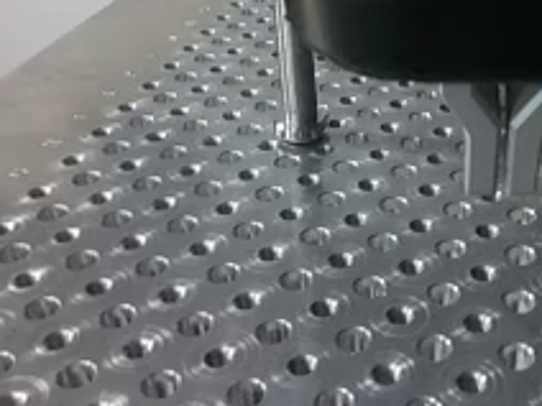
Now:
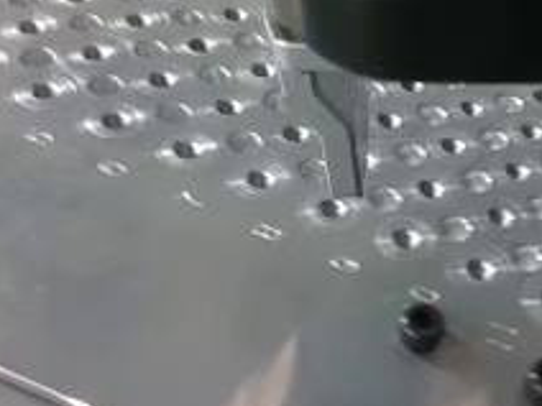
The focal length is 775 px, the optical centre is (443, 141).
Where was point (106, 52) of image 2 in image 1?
out of view
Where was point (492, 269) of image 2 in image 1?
out of view
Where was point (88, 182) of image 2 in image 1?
out of view
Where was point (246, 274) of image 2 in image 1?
out of view
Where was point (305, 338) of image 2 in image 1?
out of view
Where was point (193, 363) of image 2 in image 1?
out of view
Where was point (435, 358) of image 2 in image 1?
out of view
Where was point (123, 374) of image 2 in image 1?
out of view
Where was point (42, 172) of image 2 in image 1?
out of view
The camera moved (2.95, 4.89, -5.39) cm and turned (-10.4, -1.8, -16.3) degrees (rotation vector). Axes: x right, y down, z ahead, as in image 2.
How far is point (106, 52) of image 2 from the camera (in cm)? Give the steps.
In image 1: out of view, so can't triangulate
Estimated depth: about 21.6 cm
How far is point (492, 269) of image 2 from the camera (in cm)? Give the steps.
In image 1: out of view, so can't triangulate
Estimated depth: about 19.2 cm
